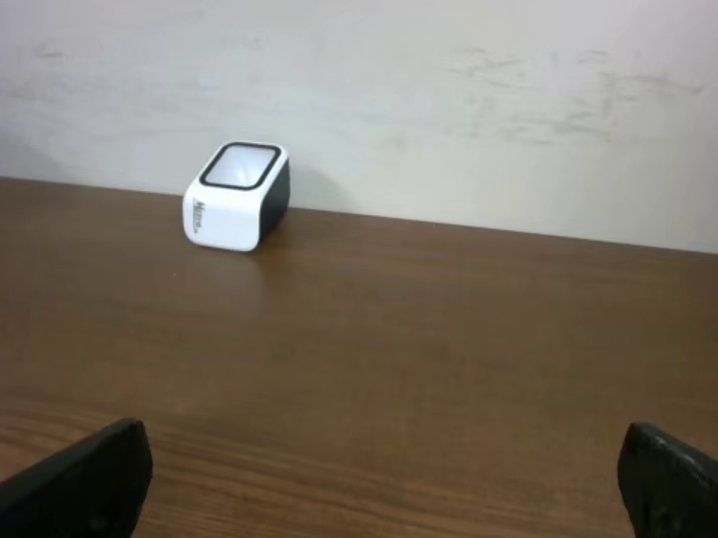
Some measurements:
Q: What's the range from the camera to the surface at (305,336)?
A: approximately 16.2 inches
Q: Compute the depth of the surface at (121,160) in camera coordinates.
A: approximately 27.0 inches
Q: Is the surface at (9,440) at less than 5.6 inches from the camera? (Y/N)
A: N
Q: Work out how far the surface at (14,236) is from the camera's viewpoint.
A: approximately 22.2 inches
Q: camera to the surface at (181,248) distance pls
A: approximately 21.6 inches
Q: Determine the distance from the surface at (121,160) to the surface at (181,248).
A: approximately 9.1 inches
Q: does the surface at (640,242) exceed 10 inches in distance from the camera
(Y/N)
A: Y
